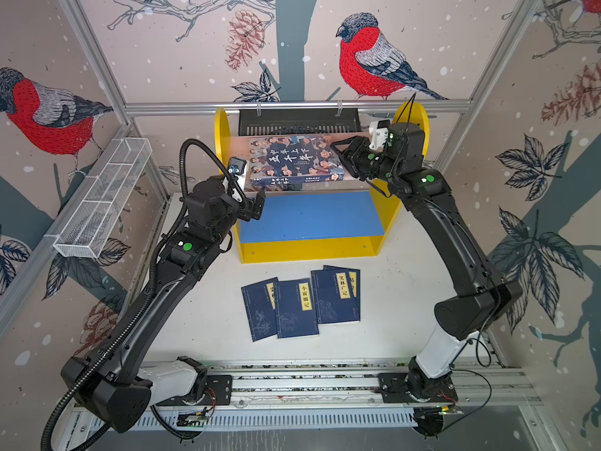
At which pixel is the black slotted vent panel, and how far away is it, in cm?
(253, 122), 94.9 cm
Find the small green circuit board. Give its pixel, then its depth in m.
(202, 419), 0.708 m
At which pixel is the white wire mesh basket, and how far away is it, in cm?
(92, 222), 73.4 cm
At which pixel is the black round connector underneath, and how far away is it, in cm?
(433, 423), 71.4 cm
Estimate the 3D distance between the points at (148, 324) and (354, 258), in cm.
77.2
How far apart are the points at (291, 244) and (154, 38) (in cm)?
78.8
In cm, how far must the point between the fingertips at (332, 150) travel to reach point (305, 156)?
7.4
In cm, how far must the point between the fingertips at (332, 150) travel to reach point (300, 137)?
10.6
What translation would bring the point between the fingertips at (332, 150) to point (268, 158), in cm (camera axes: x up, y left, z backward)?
-2.5, 16.8, 0.8
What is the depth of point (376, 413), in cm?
71.4
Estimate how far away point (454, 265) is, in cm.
47.8
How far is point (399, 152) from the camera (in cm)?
54.3
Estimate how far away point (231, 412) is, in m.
0.720
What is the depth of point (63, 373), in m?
0.382
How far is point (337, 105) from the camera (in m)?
0.926
